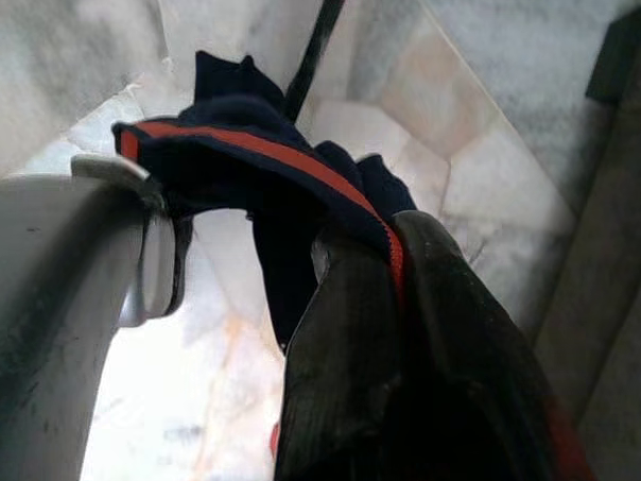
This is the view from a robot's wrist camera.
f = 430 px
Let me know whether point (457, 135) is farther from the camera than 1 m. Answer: No.
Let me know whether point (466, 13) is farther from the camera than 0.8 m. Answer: No.
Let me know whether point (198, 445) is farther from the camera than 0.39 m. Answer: Yes.
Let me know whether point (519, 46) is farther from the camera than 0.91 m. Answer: No.
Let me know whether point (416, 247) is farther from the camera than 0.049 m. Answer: Yes.
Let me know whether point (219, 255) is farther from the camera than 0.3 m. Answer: Yes.
